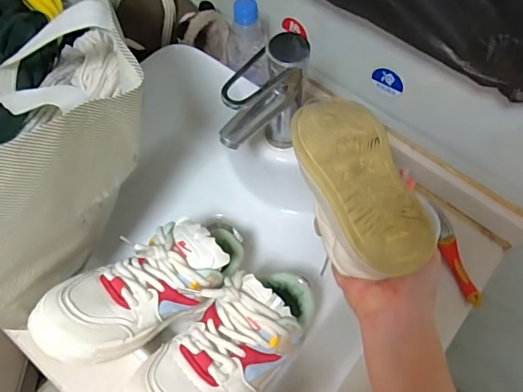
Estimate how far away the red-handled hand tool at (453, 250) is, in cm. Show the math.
Edge pixels: (431, 204), (475, 306)
Real span across the line of sight ≈ 16.6 cm
Span in the image = √((475 - 431)² + (306 - 204)²) = 111 px
Focal length ≈ 450 px
Distance = focal length · real span / span in the image = 450 · 16.6 / 111 = 67.3 cm
